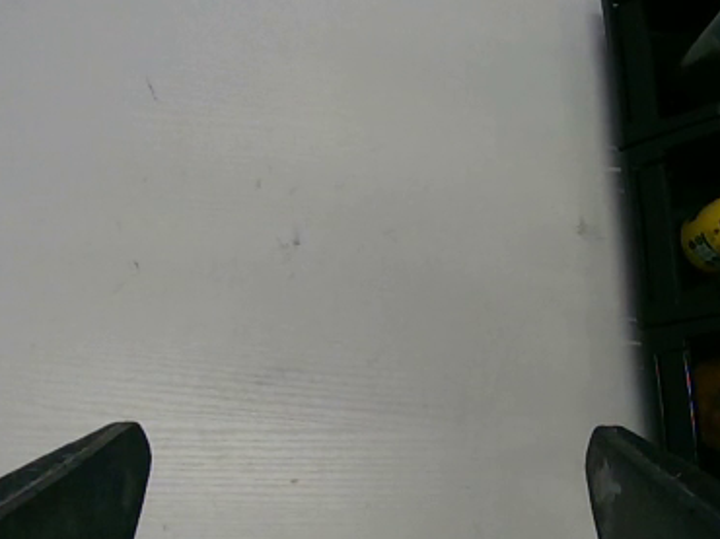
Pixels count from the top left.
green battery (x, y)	no green battery in this image
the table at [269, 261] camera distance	0.470 metres
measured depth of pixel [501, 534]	0.433 metres
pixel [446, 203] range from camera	0.499 metres
